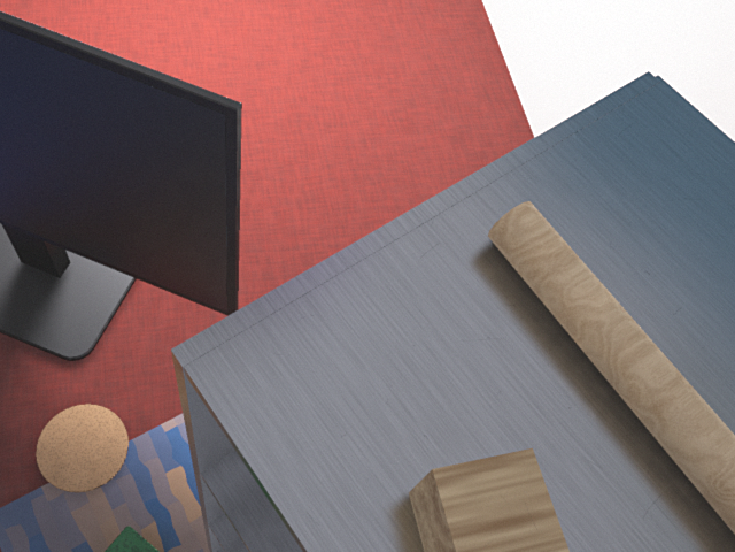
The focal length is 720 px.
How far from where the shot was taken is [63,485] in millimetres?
771

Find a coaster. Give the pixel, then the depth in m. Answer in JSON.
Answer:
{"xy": [82, 447], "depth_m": 0.793}

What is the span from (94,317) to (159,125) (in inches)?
16.30

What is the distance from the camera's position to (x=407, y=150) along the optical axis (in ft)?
3.562

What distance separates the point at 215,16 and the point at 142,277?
1.878ft

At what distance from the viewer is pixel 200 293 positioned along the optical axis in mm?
751

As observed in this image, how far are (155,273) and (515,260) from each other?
1.679 ft

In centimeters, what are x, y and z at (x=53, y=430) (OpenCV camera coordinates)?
(-35.6, 17.5, 79.7)

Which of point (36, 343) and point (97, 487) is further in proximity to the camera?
point (36, 343)

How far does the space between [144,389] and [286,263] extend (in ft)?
0.809

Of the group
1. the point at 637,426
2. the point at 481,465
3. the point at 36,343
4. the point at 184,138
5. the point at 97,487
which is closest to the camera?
the point at 481,465

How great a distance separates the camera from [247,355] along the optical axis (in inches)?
11.68

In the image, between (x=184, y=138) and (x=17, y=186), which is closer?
(x=184, y=138)

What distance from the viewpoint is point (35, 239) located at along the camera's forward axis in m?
0.810

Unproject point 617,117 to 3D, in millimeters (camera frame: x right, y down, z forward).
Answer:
(135, -86, 398)

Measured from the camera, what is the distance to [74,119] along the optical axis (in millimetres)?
561

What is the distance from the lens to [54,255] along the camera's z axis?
2.770ft

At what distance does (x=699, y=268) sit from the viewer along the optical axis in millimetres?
357

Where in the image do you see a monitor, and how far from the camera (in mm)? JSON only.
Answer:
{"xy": [45, 166], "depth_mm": 639}
